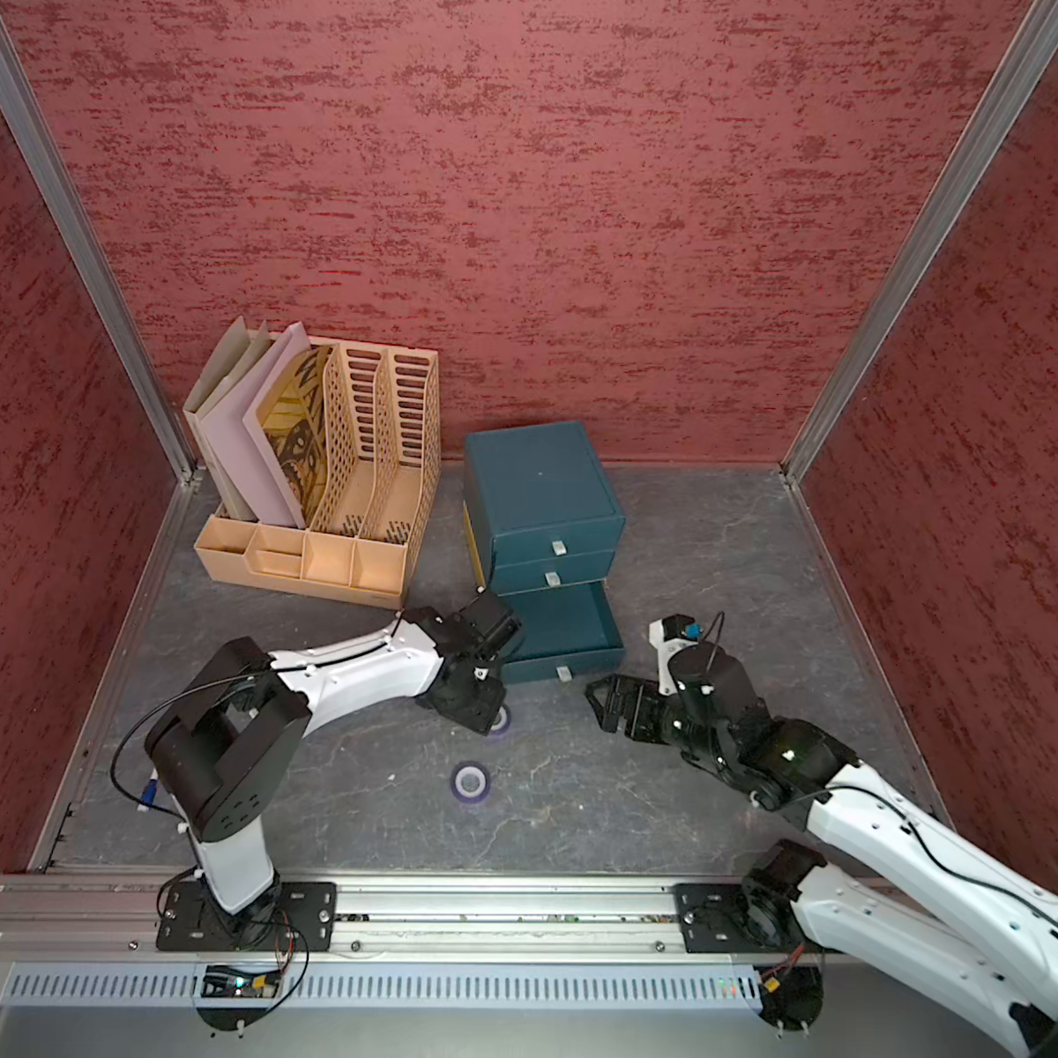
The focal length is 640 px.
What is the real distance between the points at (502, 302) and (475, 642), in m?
0.56
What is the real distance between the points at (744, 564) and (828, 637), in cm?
16.8
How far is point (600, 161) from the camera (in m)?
0.84
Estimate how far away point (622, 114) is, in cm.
79.6
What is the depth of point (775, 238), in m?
0.93
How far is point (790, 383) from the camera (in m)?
1.12
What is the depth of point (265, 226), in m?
0.91
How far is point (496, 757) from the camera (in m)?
0.88
